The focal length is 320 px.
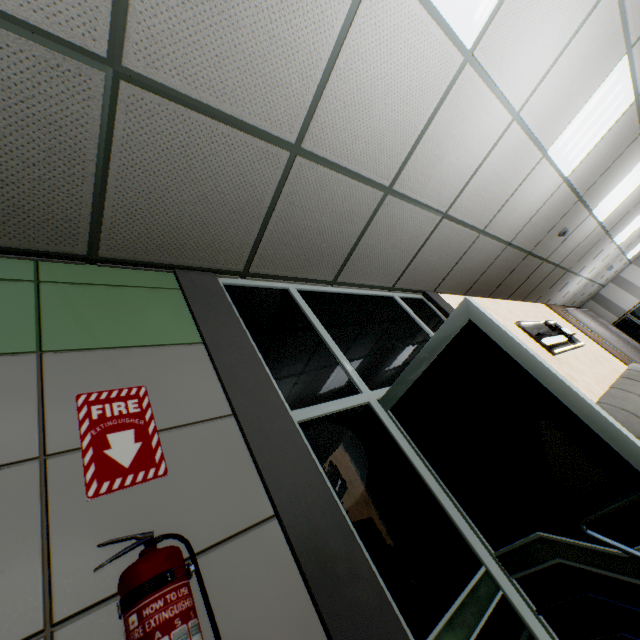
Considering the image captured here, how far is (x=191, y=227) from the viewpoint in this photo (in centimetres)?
207

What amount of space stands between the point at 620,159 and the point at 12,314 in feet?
23.1

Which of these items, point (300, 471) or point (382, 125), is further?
point (382, 125)

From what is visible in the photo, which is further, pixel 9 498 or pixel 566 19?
pixel 566 19

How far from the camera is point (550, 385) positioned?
1455 millimetres

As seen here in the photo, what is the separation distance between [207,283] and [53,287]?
854 mm

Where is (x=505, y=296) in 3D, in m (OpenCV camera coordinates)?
(3.72, -0.47, 6.42)

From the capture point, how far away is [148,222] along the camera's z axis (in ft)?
6.28

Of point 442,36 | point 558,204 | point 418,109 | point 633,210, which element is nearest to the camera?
point 442,36

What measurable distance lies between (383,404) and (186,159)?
6.41 feet

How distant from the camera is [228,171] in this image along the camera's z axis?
1946mm

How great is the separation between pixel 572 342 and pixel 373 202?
5663 millimetres

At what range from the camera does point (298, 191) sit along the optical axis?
7.52 feet

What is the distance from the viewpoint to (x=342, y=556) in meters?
1.30

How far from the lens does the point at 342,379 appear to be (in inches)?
89.4

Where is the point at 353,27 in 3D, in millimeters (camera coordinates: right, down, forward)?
(184, -1602, 1753)

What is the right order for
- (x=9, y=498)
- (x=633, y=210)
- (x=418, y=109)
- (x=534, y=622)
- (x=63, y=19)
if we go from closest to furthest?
(x=9, y=498)
(x=63, y=19)
(x=534, y=622)
(x=418, y=109)
(x=633, y=210)

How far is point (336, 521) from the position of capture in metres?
1.40

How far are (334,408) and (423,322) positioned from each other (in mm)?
2211

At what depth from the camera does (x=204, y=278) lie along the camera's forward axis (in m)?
2.31

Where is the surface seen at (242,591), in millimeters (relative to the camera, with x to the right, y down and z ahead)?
(-265, 927, 1093)

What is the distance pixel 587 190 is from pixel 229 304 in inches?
225
